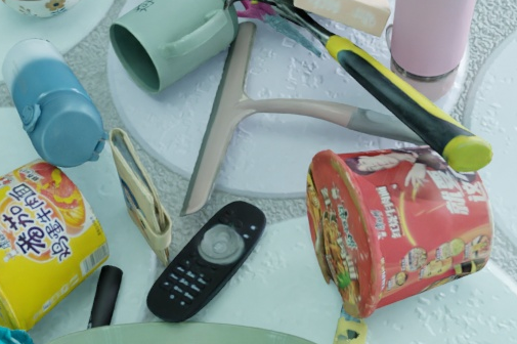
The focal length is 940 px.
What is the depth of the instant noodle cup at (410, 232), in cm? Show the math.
Opposite edges: (309, 230), (492, 230)
Physical size across the view ≈ 14.7 cm
Size in pixels = 492 - 309 = 183 px
Distance = focal length * physical size / size in pixels = 940 * 14.7 / 183 = 75.5 cm
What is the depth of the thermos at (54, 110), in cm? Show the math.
Opposite edges: (18, 42), (86, 162)
Physical size across the view ≈ 12.4 cm
Size in pixels = sqrt((86 - 18)^2 + (162 - 42)^2) = 138 px
Distance = focal length * physical size / size in pixels = 940 * 12.4 / 138 = 84.5 cm
